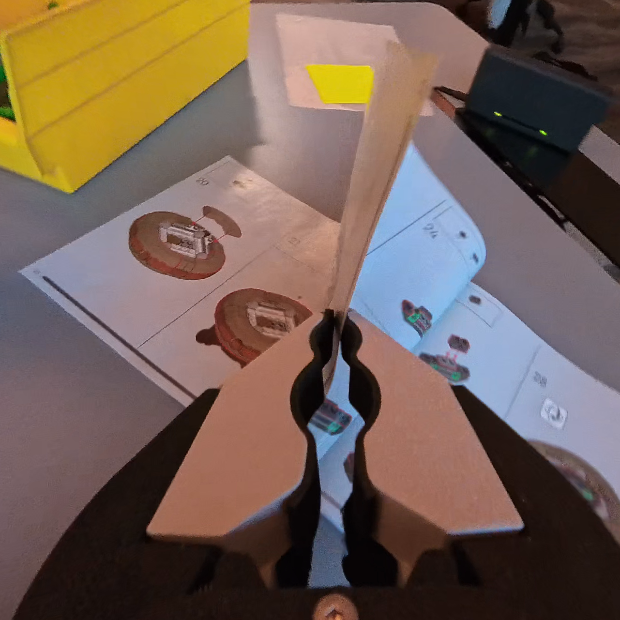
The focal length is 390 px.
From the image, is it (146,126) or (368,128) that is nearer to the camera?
(368,128)

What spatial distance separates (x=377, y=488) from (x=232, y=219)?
0.265 meters

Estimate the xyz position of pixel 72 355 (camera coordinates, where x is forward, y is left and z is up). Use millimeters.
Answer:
(228, 130, -27)

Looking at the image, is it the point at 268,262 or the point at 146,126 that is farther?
the point at 146,126

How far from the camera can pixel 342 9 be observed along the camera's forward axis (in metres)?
0.569

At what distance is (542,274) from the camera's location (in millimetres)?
297

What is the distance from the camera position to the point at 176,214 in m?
0.303

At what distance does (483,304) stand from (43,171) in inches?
11.73

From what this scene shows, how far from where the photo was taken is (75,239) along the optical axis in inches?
11.05

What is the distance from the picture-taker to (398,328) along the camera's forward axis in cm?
22.7

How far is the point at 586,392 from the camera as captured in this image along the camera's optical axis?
233 mm

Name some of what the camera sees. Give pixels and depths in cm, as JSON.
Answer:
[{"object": "open instruction booklet", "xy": [199, 285], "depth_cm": 26.5}, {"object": "yellow bin", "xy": [118, 49], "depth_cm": 29.0}]

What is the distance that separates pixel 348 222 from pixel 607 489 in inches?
8.21

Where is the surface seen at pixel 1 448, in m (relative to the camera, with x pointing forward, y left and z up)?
(0.195, 0.146, -0.068)

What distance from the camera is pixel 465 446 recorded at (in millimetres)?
75

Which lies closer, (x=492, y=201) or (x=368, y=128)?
(x=368, y=128)

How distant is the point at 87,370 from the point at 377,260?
176 mm

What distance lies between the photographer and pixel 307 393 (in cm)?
10.0
